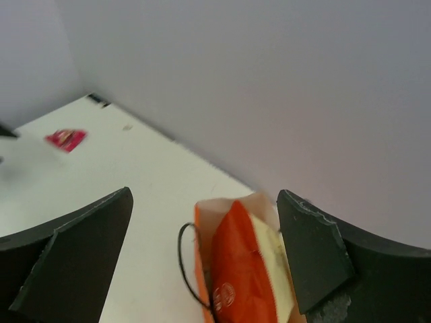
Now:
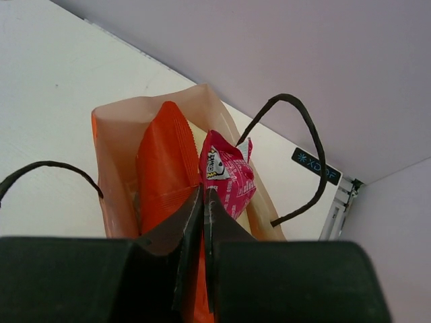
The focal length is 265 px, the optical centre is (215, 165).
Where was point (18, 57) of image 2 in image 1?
[129, 165]
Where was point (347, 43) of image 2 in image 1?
[361, 165]
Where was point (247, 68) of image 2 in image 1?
[289, 178]
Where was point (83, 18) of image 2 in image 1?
[172, 140]
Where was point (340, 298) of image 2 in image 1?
on the gripper
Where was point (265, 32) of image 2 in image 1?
[302, 156]
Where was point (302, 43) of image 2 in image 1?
[328, 164]
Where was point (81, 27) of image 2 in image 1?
[171, 146]
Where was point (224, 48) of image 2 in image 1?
[272, 164]
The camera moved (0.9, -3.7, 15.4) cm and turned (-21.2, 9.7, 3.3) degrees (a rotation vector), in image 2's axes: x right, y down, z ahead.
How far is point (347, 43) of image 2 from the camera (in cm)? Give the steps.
In image 1: (361, 165)
Lens distortion: small
Without the rotation = (361, 165) rotated by (21.2, -9.7, -3.3) degrees = (312, 59)
Shift in x = 312 - 347 = -35 px
Pixels from centre = 312 - 215 = 97 px
Depth = (focal length * move right - pixels from centre * move ahead) / shift = (265 * 0.9 - 97 * 15.4) / (-35) = (238.5 - 1493.8) / (-35) = -1255.3 / (-35) = 35.9 cm
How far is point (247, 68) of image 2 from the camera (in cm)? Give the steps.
In image 1: (289, 178)
Lens distortion: small
Without the rotation = (289, 178) rotated by (21.2, -9.7, -3.3) degrees = (242, 75)
Shift in y = 75 - 68 = 7 px, too small to triangulate
Depth by eye ~ 48.0 cm
